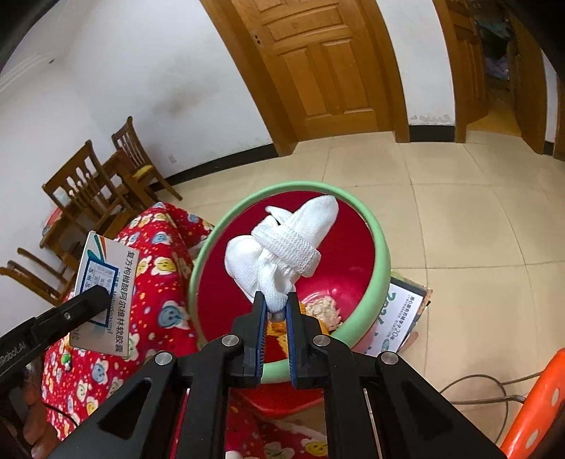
Measured from the camera, pixel (396, 170) is 103.2 cm away.
Pixel (252, 120) is farther from the camera than pixel (409, 356) by 94.3 cm.
The vector from pixel (409, 356) to pixel (252, 120) has a length of 165.2 cm.
In the real scene, pixel (396, 170) and pixel (403, 138) are separated by 36.5 cm, point to point.
